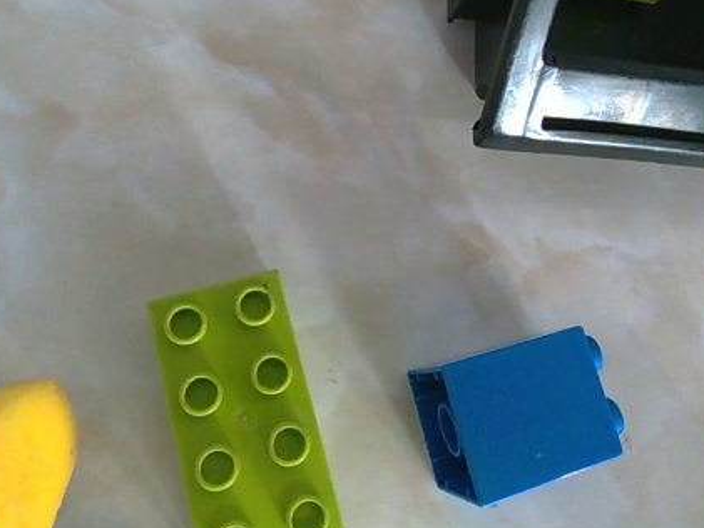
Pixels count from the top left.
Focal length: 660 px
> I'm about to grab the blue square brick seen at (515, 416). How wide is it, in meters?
about 0.031 meters
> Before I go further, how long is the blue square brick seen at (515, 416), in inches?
about 1.9 inches
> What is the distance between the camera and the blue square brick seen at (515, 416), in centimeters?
about 15.2 centimeters
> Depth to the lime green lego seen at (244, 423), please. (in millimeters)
about 147 millimeters
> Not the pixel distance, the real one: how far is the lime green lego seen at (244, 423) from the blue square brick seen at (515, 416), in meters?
about 0.062 meters
